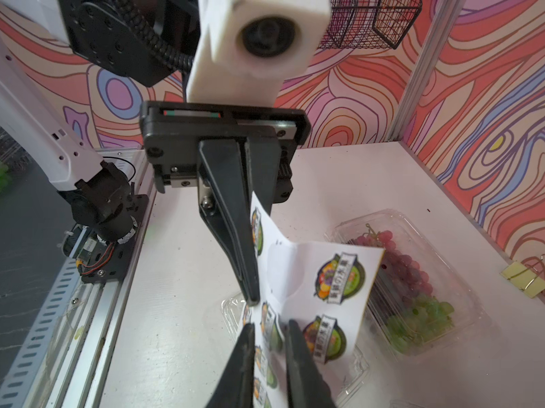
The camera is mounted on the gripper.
The sticker sheet at [324, 275] vs the point at [113, 90]: is the first one farther from the camera?
1: Yes
2: No
2
Give the depth of the point at [87, 389] relative to the camera.
1: 856 millimetres
2: 517 millimetres
3: 189 millimetres
4: 312 millimetres
4
Between the point at [142, 303] and the point at [500, 22], which is further from where the shot was taken?
1: the point at [500, 22]
2: the point at [142, 303]
1
